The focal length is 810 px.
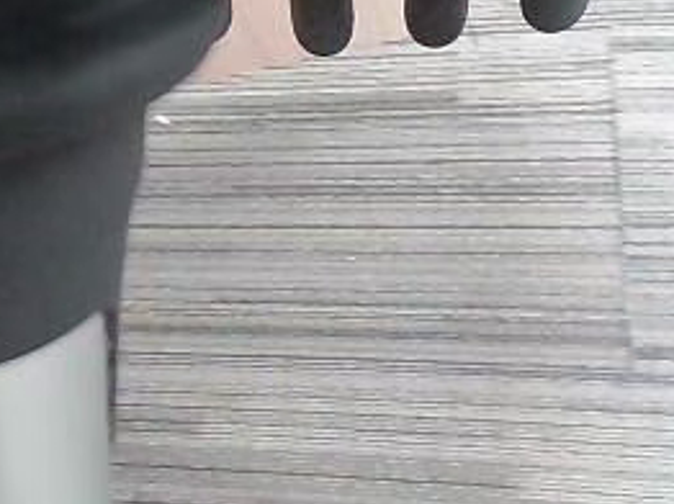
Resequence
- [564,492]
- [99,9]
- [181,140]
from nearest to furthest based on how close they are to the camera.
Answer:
[99,9], [564,492], [181,140]

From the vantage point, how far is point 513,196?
0.62 metres

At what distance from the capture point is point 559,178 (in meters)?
0.62

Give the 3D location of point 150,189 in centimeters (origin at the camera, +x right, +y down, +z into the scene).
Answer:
(-15.5, -5.2, 66.3)

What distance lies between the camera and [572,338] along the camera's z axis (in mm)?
569

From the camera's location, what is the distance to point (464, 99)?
66.3cm

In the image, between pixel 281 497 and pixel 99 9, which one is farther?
pixel 281 497

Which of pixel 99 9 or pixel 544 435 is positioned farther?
pixel 544 435

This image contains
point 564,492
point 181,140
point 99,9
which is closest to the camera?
point 99,9

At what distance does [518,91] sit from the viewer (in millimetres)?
661

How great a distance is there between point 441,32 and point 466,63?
0.50 meters

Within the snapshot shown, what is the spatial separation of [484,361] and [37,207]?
0.53 meters

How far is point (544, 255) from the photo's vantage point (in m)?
0.60

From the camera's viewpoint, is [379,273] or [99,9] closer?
[99,9]

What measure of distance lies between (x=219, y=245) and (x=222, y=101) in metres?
0.14

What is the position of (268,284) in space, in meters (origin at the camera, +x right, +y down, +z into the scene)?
(-0.052, 0.025, 0.610)

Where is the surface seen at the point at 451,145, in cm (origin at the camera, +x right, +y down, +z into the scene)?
(8.9, -8.3, 64.6)

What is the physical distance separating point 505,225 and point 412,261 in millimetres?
73

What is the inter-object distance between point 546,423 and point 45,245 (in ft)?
1.71

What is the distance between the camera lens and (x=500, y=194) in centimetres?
62.1

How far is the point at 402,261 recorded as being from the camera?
60.6cm

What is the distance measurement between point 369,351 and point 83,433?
1.669 ft

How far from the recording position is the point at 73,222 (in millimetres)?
64
